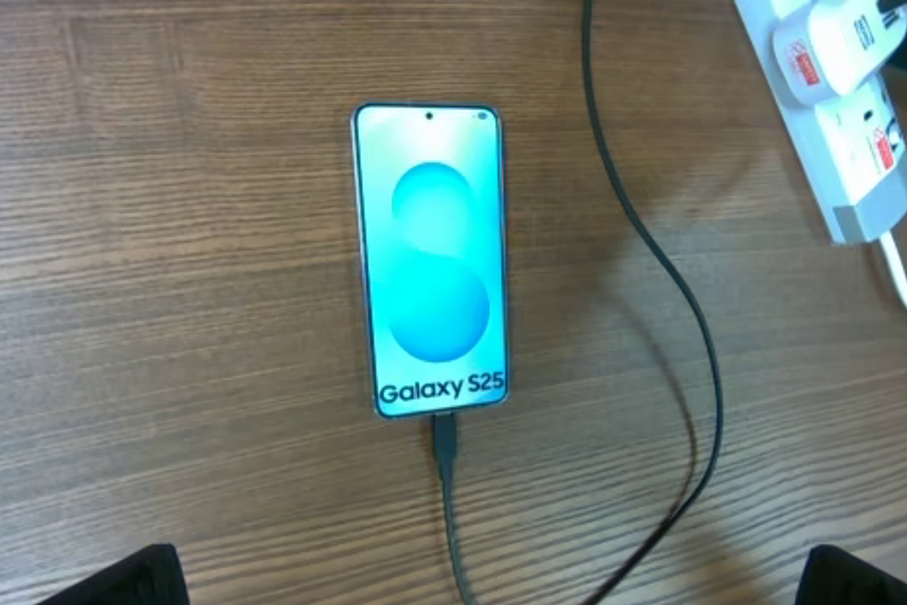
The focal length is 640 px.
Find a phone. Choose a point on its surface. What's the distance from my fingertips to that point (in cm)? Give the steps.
Where the fingertips would meet: pixel (492, 579), depth ≈ 9.5 cm
Phone: pixel (426, 145), depth ≈ 29.3 cm
Ahead = object depth − fingertip depth = 29.3 − 9.5 = 19.8 cm
Right of the fingertips ≈ -3.3 cm
Down from the fingertips ≈ -13.0 cm
Total distance = √(ahead² + right² + down²) = √(19.8² + (-3.3)² + (-13.0)²) = 23.9 cm
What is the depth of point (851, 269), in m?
0.423
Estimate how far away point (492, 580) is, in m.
0.356
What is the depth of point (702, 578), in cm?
41.8
